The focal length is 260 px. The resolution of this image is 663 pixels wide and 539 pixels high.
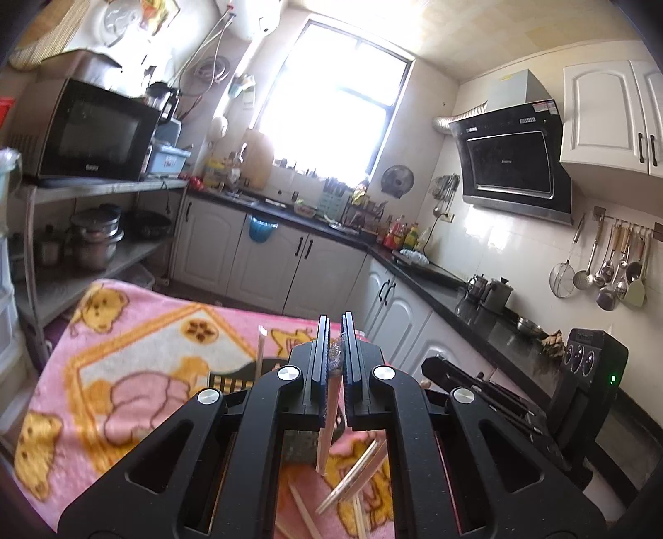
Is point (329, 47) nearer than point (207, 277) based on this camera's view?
No

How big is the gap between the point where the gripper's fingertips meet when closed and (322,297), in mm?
1613

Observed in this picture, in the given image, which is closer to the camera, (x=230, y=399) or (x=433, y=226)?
(x=230, y=399)

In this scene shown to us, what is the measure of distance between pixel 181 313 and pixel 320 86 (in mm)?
2207

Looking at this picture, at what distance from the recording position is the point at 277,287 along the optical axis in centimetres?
166.0

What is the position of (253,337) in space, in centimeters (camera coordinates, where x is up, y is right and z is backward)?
(-17.6, -18.6, -57.9)

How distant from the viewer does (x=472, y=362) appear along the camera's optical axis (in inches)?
25.96

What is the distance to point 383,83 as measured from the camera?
198.3cm

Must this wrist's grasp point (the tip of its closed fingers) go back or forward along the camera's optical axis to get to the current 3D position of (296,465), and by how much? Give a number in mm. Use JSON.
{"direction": "forward", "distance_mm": 164}

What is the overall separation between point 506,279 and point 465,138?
0.916 metres

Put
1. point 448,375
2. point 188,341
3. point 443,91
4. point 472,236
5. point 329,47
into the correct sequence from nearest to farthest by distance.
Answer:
1. point 448,375
2. point 188,341
3. point 472,236
4. point 329,47
5. point 443,91

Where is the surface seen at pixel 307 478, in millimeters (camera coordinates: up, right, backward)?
(-312, -34, -276)

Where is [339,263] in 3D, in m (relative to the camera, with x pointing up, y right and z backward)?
(0.010, 0.054, -1.678)

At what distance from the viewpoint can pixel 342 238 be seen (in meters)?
1.640

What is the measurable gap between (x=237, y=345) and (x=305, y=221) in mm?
1220

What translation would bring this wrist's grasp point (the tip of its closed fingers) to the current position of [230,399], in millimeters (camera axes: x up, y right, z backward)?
(-6, -30, 65)

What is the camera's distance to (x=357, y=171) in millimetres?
2150

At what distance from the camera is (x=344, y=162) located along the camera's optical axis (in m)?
2.115

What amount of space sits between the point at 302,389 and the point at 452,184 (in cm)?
215.2

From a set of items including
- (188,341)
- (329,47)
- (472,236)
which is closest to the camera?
(188,341)

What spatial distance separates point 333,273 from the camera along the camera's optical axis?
5.544ft

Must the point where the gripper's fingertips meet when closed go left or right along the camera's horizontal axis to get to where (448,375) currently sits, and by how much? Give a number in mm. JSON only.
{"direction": "right", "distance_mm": 88}

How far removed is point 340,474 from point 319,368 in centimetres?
36.5

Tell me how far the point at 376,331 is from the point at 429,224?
1160 millimetres

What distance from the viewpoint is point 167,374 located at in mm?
355

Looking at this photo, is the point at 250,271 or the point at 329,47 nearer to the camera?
the point at 250,271

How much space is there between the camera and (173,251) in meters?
1.426
